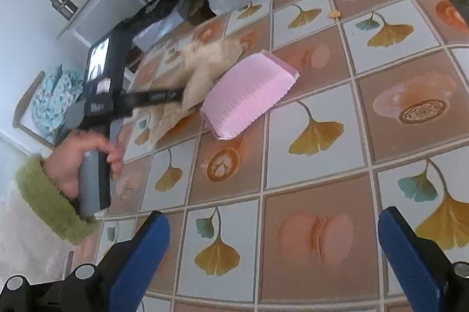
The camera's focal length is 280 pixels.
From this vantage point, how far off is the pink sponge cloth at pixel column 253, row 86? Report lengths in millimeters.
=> Seen from the camera, the pink sponge cloth at pixel column 253, row 86 lies at a depth of 295 millimeters.
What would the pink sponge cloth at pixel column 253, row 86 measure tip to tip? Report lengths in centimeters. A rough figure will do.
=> At its longest, the pink sponge cloth at pixel column 253, row 86 measures roughly 11 centimeters.
